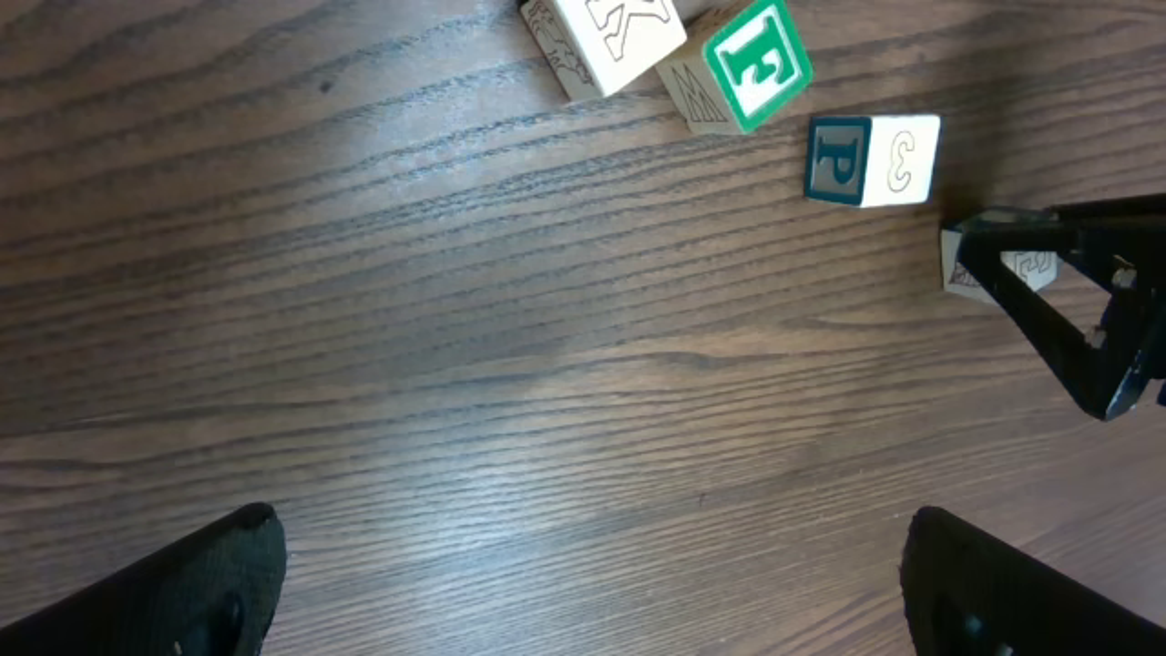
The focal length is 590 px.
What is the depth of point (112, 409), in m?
0.16
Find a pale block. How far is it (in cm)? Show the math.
Pixel: (871, 152)
Edges: (873, 117), (873, 205)
Apparent size = 205 - 117 = 88 px
Physical size: about 2.8 cm
Depth = focal length * physical size / apparent size = 590 * 2.8 / 88 = 18.8 cm
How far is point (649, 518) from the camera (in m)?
0.25
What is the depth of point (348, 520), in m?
0.20
